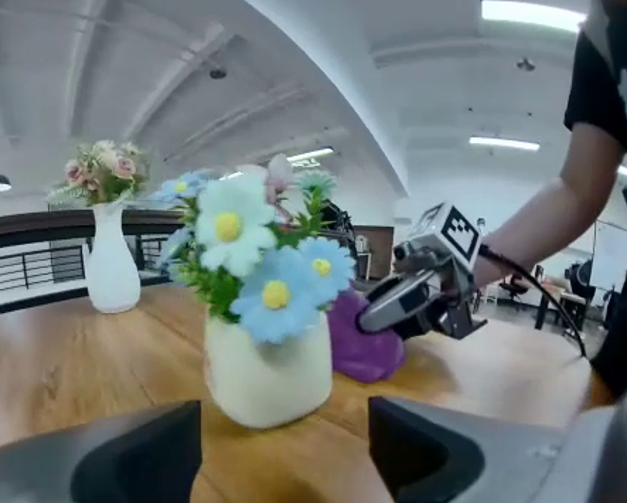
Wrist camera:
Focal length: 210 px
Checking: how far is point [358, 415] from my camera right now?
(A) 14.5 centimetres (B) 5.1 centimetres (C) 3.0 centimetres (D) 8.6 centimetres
(A) 14.5 centimetres

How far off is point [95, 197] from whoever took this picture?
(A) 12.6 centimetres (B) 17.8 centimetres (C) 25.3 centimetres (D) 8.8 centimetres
(C) 25.3 centimetres

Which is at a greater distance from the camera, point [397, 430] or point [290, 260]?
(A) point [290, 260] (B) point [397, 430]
(A) point [290, 260]

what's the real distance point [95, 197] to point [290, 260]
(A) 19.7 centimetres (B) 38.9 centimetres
(B) 38.9 centimetres

